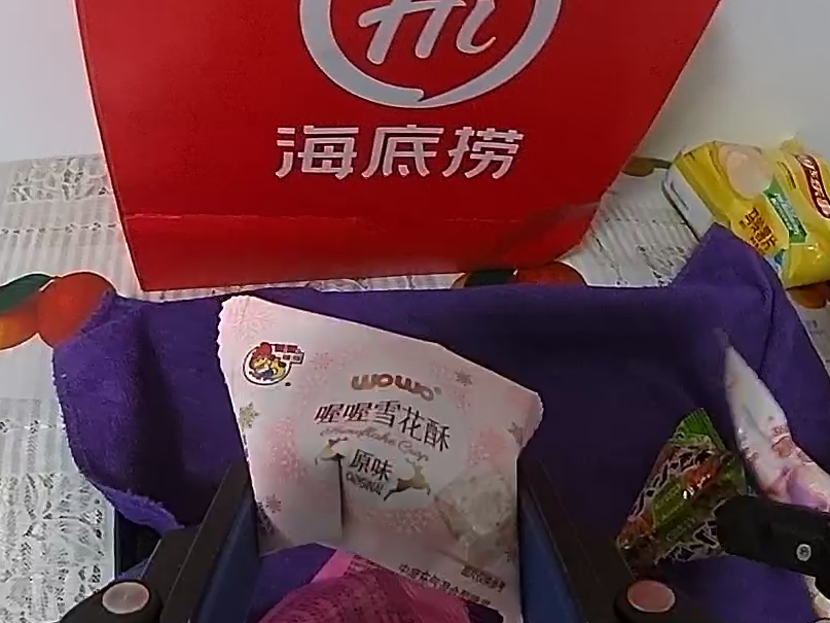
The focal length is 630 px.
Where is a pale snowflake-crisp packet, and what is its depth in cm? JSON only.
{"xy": [382, 448], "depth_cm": 10.1}
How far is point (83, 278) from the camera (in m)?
0.29
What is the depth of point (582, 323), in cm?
27.8
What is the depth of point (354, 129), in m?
0.22
